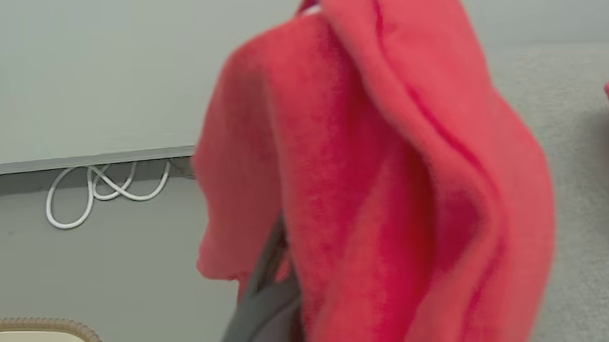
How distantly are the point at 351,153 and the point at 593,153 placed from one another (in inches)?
11.68

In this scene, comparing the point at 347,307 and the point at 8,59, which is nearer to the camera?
the point at 347,307

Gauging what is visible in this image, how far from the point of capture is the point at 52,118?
0.74 m

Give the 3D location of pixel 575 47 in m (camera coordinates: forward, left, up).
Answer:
(0.445, -0.250, 0.115)

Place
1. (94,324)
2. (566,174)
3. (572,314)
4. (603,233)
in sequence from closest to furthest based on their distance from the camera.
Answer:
1. (572,314)
2. (603,233)
3. (566,174)
4. (94,324)

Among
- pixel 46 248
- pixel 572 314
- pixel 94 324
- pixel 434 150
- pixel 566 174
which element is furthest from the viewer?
pixel 46 248

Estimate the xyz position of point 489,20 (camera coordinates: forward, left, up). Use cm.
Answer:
(72.3, -27.3, 22.4)

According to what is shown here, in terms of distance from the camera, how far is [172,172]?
2.868 ft

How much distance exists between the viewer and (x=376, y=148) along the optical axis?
0.231 feet

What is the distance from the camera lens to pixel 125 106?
2.431ft

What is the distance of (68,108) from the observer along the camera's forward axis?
28.81 inches

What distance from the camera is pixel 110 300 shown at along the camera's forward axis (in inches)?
26.47

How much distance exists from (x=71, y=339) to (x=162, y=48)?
1.319 feet

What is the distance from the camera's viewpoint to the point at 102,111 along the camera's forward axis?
2.438ft

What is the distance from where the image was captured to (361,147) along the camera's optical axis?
70mm

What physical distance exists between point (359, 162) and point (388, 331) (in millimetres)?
24

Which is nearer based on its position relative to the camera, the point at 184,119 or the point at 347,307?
the point at 347,307

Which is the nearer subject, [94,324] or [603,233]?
[603,233]

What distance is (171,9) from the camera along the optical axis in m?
0.66

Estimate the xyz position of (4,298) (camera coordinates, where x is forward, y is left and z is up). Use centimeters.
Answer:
(67.7, 42.1, -17.9)

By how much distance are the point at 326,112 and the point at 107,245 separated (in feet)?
2.48

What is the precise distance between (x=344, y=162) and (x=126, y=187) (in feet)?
2.73

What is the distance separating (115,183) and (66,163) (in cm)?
8.4
